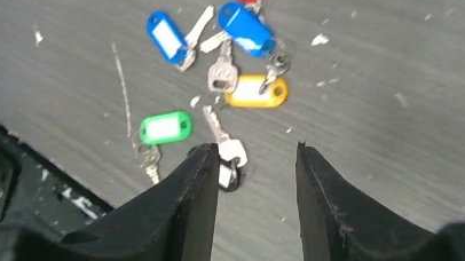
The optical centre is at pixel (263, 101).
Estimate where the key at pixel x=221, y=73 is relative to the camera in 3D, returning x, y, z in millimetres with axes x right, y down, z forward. (-29, -19, 320)
